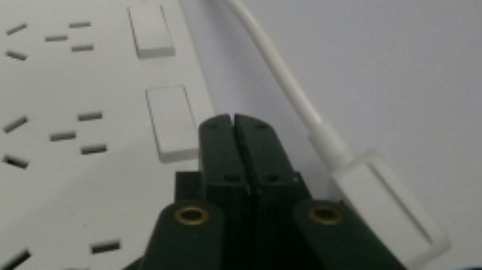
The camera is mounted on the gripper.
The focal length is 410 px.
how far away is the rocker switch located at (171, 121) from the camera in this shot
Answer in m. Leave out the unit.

0.136

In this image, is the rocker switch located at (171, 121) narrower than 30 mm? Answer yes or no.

Yes

